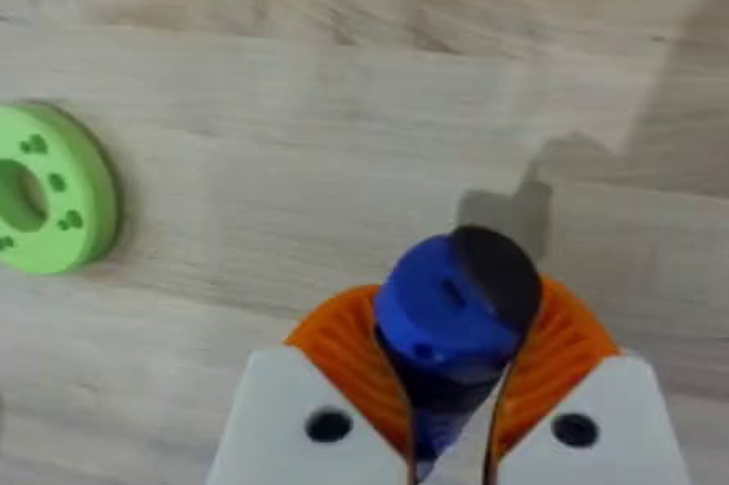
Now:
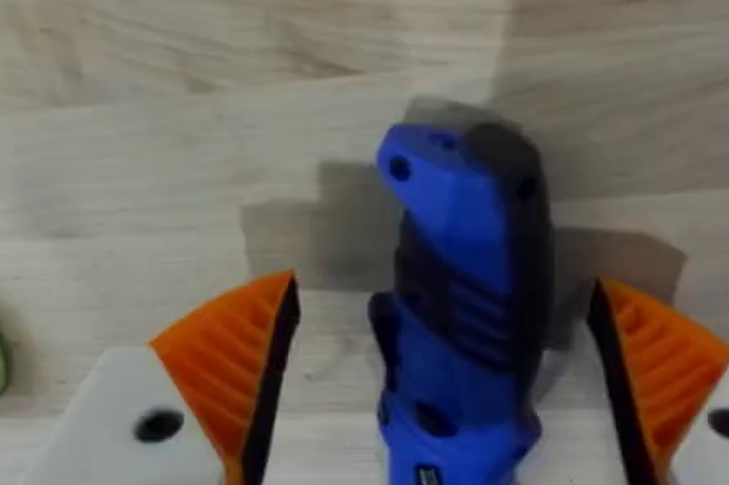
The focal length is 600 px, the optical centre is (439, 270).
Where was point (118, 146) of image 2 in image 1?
[271, 72]
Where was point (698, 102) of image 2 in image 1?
[693, 124]
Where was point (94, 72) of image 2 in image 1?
[274, 15]
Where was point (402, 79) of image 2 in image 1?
[487, 64]
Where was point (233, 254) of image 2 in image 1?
[325, 174]
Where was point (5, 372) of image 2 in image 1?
[113, 236]
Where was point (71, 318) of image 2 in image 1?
[181, 203]
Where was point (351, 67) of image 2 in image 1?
[454, 48]
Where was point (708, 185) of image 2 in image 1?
[691, 191]
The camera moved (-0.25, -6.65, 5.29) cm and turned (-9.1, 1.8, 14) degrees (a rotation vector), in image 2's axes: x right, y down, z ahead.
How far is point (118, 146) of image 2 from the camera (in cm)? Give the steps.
Same point in image 1: (271, 72)
Lens distortion: small
Without the rotation = (271, 72) rotated by (9.1, -1.8, -14) degrees = (181, 12)
Disparity in y = 12 - 146 = -134 px
Pixels from centre = 12 - 270 = -258 px
Depth = (focal length * move down - pixels from centre * move ahead) / disparity = (600 * (-6.65) - (-258) * 5.29) / (-134) = (-3990 - (-1364.82)) / (-134) = -2625.18 / (-134) = 19.6 cm
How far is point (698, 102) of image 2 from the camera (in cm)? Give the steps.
Same point in image 1: (693, 124)
Lens distortion: small
Without the rotation = (693, 124) rotated by (9.1, -1.8, -14) degrees = (629, -38)
Disparity in y = -38 - 102 = -140 px
Pixels from centre = -38 - 270 = -308 px
Depth = (focal length * move down - pixels from centre * move ahead) / disparity = (600 * (-6.65) - (-308) * 5.29) / (-140) = (-3990 - (-1629.32)) / (-140) = -2360.68 / (-140) = 16.9 cm
